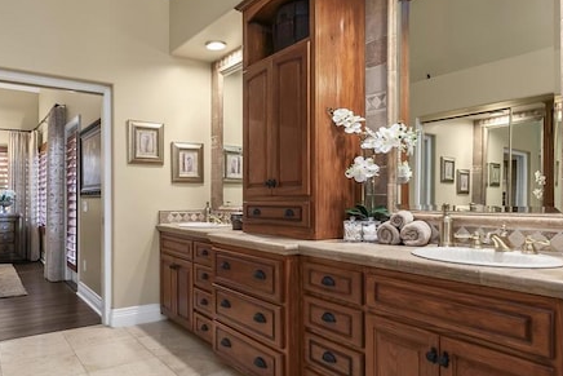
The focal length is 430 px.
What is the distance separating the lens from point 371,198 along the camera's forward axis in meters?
2.58

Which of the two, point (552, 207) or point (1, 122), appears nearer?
point (552, 207)

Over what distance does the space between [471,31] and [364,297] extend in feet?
4.73

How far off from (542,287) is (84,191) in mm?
4554

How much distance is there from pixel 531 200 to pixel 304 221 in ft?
3.53

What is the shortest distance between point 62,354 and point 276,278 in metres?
1.83

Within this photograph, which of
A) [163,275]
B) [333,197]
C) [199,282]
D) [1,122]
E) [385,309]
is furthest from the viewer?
[1,122]

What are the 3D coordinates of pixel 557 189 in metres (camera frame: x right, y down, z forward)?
(1.13, 0.01, 1.91)

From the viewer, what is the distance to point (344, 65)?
2575 millimetres

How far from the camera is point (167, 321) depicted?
376cm

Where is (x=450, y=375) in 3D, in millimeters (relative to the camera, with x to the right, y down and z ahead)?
(592, 665, 1584)

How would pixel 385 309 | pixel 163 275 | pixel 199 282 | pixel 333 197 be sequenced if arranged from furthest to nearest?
pixel 163 275
pixel 199 282
pixel 333 197
pixel 385 309

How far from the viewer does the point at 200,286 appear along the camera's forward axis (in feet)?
10.3

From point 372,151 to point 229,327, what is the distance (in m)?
1.39

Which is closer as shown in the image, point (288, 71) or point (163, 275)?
point (288, 71)

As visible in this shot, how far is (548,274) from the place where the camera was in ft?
4.62

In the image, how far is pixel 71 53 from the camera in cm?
338

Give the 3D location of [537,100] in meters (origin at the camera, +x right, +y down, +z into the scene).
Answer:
(1.10, -0.38, 2.00)

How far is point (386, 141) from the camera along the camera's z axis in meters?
2.41

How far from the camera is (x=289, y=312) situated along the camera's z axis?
2.22 meters

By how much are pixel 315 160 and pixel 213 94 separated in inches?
81.5

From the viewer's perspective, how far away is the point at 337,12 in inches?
100

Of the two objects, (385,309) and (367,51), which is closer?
(385,309)
